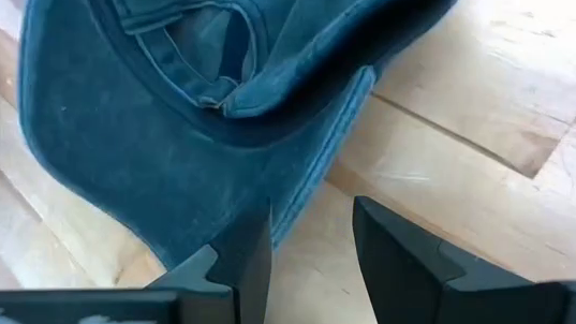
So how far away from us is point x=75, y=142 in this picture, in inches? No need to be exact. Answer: The camera is 7 in from point x=75, y=142.
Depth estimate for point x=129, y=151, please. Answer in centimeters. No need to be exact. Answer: 18 cm, roughly.
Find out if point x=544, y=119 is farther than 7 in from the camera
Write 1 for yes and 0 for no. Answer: 0
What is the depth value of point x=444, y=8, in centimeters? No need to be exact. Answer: Somewhere near 9 cm.
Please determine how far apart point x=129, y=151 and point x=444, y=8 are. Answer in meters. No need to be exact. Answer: About 0.16 m apart.
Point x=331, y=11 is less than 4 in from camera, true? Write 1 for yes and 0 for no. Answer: 0
